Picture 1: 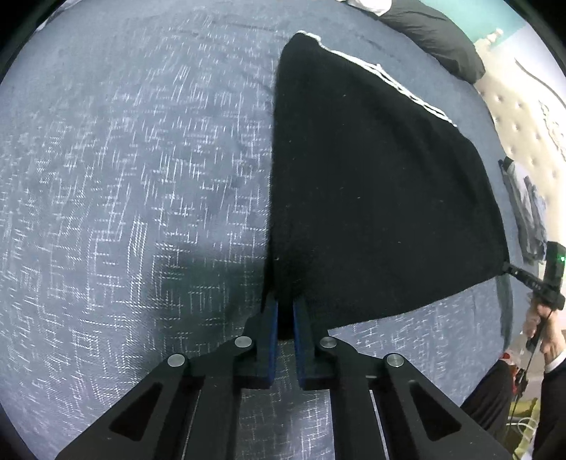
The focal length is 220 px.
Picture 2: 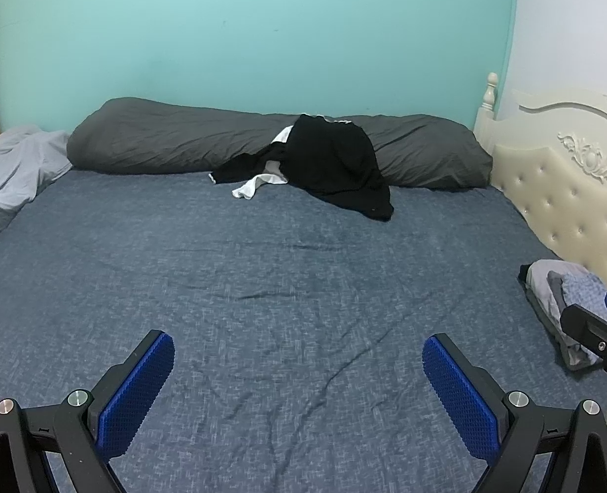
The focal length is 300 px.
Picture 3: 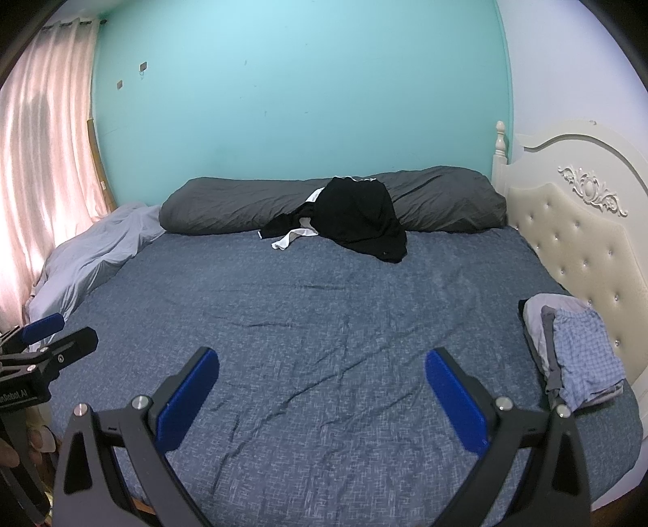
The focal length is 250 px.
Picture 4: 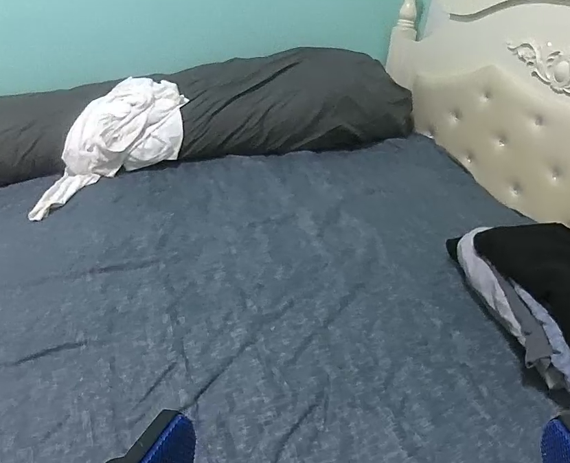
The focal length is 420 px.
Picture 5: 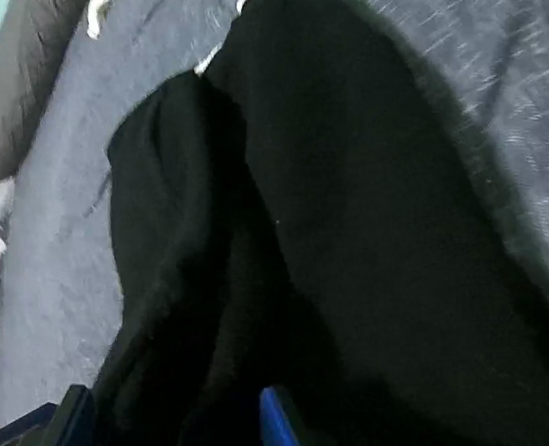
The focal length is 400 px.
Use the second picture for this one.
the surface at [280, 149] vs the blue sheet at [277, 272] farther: The surface at [280, 149].
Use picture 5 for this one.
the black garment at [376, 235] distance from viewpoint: 143 millimeters.
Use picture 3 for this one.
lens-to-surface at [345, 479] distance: 324 millimeters.
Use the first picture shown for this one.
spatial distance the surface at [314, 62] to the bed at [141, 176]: 192 millimeters.
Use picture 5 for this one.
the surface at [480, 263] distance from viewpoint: 118 millimeters.
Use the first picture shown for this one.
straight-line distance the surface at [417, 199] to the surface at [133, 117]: 247 millimeters.
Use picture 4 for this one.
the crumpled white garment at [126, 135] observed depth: 998 millimeters.
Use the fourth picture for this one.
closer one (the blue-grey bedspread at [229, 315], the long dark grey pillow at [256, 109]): The blue-grey bedspread.
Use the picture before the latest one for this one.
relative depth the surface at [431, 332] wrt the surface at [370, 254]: -188 millimeters.
